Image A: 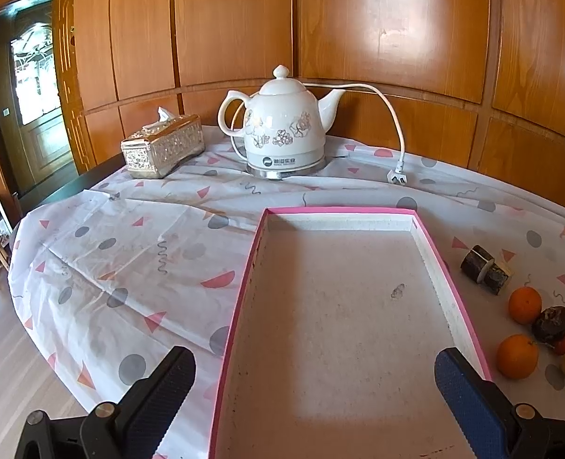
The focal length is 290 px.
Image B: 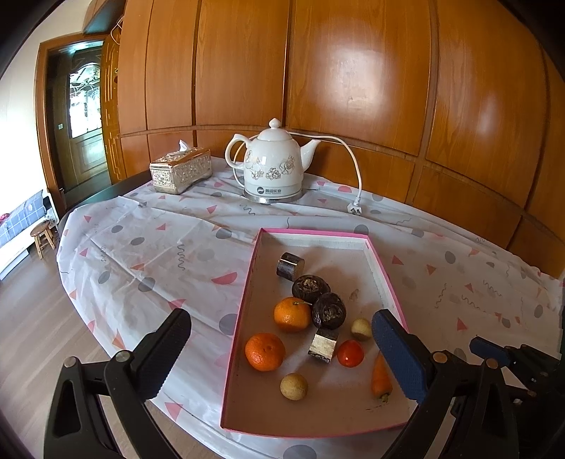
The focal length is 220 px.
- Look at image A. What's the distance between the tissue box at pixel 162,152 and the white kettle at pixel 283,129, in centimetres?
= 28.4
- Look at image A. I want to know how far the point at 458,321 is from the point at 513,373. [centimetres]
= 7.2
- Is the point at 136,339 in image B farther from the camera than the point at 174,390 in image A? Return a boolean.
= true
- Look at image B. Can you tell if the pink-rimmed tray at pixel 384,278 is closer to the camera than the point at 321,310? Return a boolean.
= false
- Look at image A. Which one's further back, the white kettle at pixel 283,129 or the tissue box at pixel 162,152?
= tissue box
